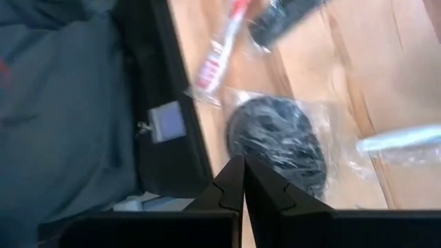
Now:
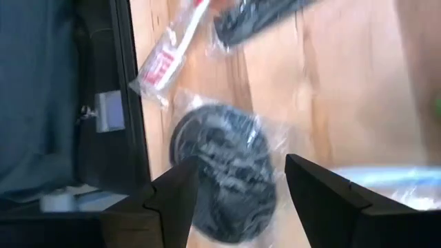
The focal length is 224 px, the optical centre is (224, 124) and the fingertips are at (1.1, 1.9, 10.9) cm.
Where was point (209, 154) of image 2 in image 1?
[259, 139]
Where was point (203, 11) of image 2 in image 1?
[239, 21]
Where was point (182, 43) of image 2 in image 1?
[225, 50]
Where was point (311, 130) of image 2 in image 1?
[349, 105]
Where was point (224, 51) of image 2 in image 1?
[261, 51]
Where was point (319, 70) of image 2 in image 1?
[349, 51]
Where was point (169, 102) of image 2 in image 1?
[220, 101]
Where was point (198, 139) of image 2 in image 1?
[249, 128]
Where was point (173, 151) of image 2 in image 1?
[229, 141]
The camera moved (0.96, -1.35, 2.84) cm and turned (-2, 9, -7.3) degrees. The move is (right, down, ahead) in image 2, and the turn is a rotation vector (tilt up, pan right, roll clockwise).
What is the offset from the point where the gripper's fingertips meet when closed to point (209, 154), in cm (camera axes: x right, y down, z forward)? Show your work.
Match in image 1: (259, 139)
Lens distortion: small
Without the rotation = (259, 139) rotated by (2, -9, 7.3) degrees = (222, 133)
Parallax in y = 133 - 154 = -21 px
Pixels from centre = 133 - 124 = 9 px
Depth = (focal length × move down - pixels from centre × move ahead) / parallax = (224 × (-1.35) - 9 × 2.84) / (-21) = (-302.4 - 25.56) / (-21) = -327.96 / (-21) = 15.6 cm
Right of the camera = (x - centre x) × depth / focal length = (209 - 224) × 15.6 / 224 = -1.0 cm
Down from the camera = (y - centre y) × depth / focal length = (154 - 124) × 15.6 / 224 = 2.1 cm
From the fingertips = (right, down, depth) - fingertips = (-1.0, 2.1, 15.6) - (1.1, 1.9, 10.9) = (-2.1, 0.2, 4.7) cm
Would the fingertips close on that exact spot? no
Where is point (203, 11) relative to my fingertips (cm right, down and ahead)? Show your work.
Match in image 1: (239, 21)
Lens distortion: small
Without the rotation = (239, 21) rotated by (2, -9, 7.3) degrees = (217, 12)
Parallax in x = 217 - 203 = 14 px
Pixels from centre = 217 - 224 = -7 px
Depth = (focal length × move right - pixels from centre × move ahead) / parallax = (224 × 0.96 - (-7) × 2.84) / 14 = (215.04 - (-19.88)) / 14 = 234.92 / 14 = 16.8 cm
Right of the camera = (x - centre x) × depth / focal length = (203 - 224) × 16.8 / 224 = -1.6 cm
Down from the camera = (y - centre y) × depth / focal length = (11 - 124) × 16.8 / 224 = -8.5 cm
From the fingertips = (right, down, depth) - fingertips = (-1.6, -8.5, 16.8) - (1.1, 1.9, 10.9) = (-2.7, -10.4, 5.9) cm
Would the fingertips close on that exact spot? no
